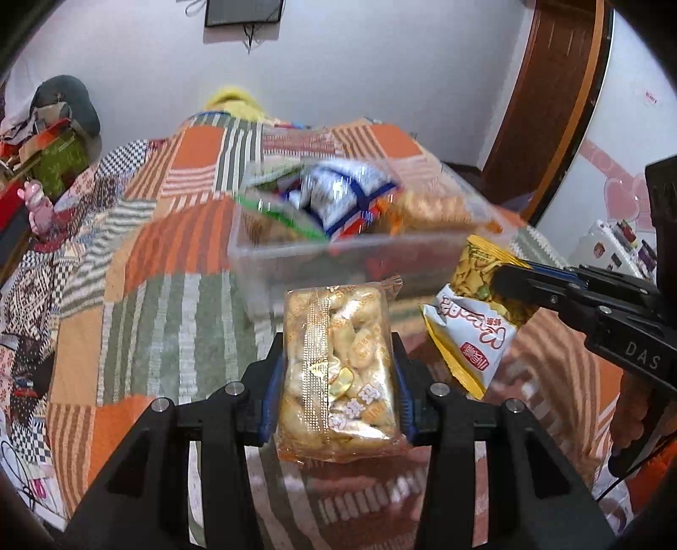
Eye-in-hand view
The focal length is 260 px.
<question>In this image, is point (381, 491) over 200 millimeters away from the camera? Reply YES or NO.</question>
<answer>NO</answer>
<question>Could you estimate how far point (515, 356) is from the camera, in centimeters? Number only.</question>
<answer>19.1</answer>
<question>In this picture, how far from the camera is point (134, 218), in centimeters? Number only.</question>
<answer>36.3</answer>
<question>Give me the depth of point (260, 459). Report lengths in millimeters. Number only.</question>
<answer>136</answer>
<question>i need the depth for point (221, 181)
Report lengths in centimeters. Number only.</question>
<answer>47.6</answer>
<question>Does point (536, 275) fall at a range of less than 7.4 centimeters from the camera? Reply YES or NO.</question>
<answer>NO</answer>
